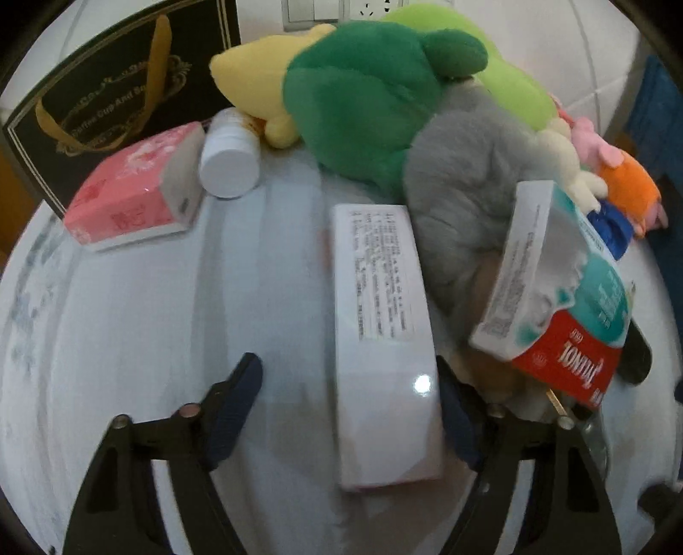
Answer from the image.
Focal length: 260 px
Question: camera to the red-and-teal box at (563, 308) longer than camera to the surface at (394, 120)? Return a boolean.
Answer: false

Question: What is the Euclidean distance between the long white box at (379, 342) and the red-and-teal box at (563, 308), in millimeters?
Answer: 73 mm

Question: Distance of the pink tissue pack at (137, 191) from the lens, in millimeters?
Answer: 116 mm

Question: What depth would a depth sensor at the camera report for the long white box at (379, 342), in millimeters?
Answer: 103 mm

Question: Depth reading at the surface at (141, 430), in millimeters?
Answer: 59 mm

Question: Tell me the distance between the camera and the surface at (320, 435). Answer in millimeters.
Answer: 103 mm

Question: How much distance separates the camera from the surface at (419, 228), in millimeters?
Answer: 126 mm

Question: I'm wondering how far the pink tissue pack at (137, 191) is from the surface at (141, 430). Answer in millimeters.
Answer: 132 mm

